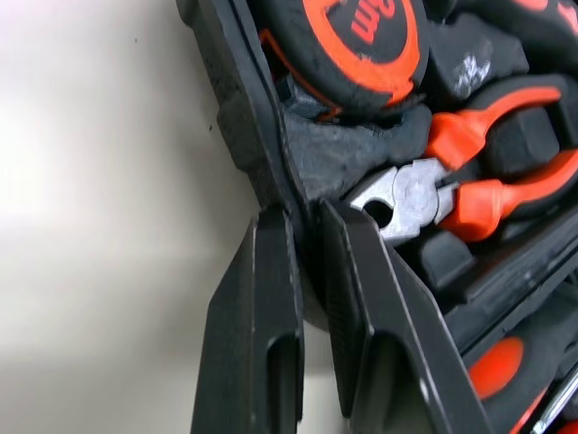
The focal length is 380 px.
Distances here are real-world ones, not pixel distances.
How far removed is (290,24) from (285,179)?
3.7 cm

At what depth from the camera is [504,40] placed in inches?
5.62

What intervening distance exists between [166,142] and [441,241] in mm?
86

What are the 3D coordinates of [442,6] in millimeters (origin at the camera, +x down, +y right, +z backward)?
(-72, 53, -130)

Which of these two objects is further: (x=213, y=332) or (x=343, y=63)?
(x=343, y=63)

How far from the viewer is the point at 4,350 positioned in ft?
0.269

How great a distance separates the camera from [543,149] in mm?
141

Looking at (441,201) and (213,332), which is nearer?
(213,332)

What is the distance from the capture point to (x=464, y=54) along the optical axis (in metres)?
0.130

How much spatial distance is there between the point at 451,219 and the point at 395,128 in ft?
0.115

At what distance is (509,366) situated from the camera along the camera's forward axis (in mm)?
122

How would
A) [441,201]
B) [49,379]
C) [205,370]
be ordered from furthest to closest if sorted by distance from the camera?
[441,201], [49,379], [205,370]

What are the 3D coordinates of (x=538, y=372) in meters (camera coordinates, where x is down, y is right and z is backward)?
(0.049, 0.079, -0.122)

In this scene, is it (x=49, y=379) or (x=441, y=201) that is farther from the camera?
(x=441, y=201)

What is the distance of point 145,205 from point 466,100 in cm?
11.0

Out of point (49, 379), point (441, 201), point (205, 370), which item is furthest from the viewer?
point (441, 201)

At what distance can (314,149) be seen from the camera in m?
0.098

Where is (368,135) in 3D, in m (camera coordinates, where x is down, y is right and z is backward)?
(-0.023, 0.023, -0.108)

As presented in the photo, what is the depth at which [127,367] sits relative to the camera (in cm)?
9.2

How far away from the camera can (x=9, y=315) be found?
0.274 feet

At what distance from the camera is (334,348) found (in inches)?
2.86
